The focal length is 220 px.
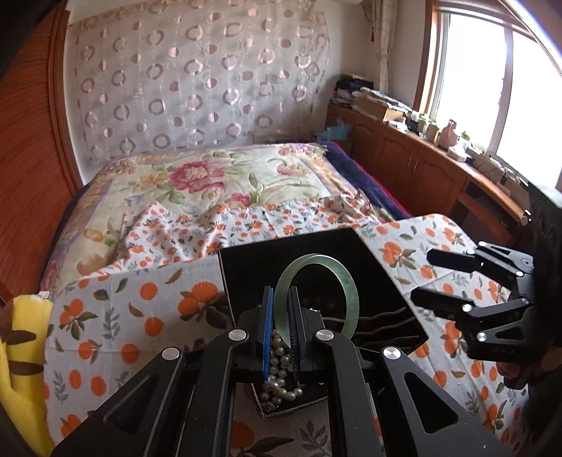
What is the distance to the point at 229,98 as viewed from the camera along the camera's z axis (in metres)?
1.524

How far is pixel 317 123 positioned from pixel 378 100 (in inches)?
29.58

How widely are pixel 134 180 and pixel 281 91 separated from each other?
1.473 meters

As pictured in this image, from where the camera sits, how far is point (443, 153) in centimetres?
100.0

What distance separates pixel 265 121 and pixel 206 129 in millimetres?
543

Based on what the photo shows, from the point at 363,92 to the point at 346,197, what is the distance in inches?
50.72

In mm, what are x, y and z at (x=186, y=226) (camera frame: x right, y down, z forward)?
(-298, -42, 639)

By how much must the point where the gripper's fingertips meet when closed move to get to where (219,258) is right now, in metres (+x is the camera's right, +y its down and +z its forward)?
(-0.047, -0.020, 0.029)

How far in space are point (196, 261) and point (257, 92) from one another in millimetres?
1869

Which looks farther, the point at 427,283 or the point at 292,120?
the point at 292,120

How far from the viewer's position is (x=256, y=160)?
41.10 inches

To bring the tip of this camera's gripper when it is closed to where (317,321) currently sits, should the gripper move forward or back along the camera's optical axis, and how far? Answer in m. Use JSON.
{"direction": "back", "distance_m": 0.038}

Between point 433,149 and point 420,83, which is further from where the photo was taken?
point 420,83

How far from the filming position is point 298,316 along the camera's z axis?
93 mm

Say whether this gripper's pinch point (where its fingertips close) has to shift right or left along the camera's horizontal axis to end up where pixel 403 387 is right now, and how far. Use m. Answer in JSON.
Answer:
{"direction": "right", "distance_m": 0.038}

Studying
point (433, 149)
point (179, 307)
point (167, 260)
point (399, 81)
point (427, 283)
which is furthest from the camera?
point (399, 81)

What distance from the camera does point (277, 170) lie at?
987 millimetres

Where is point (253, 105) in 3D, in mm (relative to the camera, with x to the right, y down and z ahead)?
(-243, -1183, 1638)

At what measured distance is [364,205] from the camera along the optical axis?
82.9 cm

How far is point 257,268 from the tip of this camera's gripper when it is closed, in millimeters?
57

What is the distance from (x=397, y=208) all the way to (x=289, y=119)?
143.5 cm

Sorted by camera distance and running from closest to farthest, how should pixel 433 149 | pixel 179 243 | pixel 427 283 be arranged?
pixel 427 283, pixel 179 243, pixel 433 149

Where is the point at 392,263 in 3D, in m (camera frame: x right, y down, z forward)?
(0.140, 0.031, 0.246)

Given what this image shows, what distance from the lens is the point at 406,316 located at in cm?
13.8

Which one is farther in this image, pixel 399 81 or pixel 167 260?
pixel 399 81

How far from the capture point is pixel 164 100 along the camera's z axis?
1307mm

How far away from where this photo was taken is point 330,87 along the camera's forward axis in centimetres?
170.3
